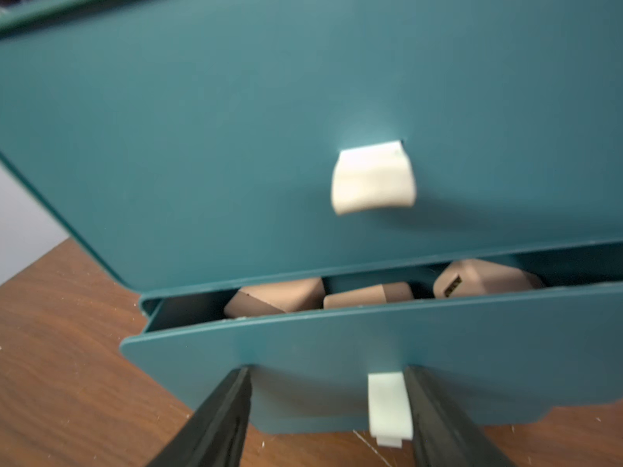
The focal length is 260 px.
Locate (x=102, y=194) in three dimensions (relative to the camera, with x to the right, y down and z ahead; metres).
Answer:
(-0.054, -0.009, 0.068)

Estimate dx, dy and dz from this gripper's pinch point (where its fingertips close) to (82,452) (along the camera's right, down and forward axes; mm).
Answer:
(-191, 114, 117)

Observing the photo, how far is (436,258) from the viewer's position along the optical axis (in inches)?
2.97

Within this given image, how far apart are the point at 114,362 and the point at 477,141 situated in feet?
1.16

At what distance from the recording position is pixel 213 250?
0.08 m

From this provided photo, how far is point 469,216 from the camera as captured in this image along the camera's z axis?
0.07 meters

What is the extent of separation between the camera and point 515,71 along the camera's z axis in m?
0.05

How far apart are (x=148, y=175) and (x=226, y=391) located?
0.196 feet

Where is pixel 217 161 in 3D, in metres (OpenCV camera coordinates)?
(-0.022, -0.016, 0.062)

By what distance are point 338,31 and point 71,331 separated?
16.78 inches

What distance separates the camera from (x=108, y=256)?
0.08 m

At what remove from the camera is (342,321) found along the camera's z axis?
0.08m

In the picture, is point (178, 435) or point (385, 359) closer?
point (178, 435)

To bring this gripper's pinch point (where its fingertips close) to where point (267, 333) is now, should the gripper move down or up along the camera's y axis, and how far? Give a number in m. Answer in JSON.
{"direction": "up", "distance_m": 0.022}

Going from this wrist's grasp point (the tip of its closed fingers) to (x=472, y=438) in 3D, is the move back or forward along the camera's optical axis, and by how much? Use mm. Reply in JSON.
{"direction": "back", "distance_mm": 32}

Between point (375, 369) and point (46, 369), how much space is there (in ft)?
1.22

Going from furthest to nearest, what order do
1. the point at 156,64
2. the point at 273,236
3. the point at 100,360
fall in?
the point at 100,360 → the point at 273,236 → the point at 156,64

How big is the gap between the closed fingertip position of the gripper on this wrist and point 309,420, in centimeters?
5.0

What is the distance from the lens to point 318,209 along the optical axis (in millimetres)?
68

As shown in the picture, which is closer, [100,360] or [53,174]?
[53,174]

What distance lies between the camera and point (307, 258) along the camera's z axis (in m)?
0.08

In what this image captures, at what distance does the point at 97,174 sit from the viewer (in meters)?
0.07

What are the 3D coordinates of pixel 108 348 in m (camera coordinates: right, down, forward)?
(-0.222, 0.117, 0.286)

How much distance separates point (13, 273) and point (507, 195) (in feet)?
2.31

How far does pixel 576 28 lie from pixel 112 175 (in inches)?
3.91

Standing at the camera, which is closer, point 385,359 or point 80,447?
point 385,359

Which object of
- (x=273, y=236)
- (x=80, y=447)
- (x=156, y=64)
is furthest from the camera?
(x=80, y=447)
